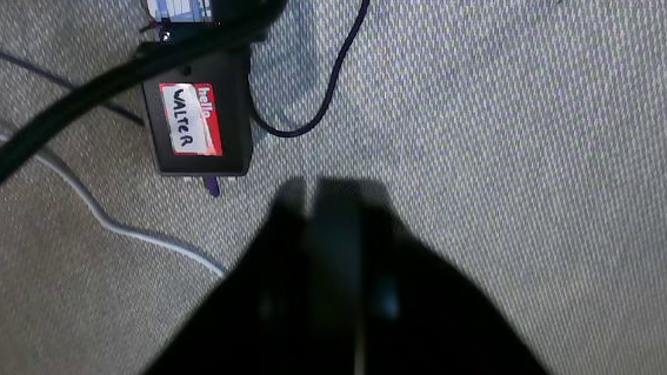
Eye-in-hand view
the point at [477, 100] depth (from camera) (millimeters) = 654
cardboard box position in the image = not visible
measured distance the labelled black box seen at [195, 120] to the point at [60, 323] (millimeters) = 386
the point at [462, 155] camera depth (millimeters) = 688
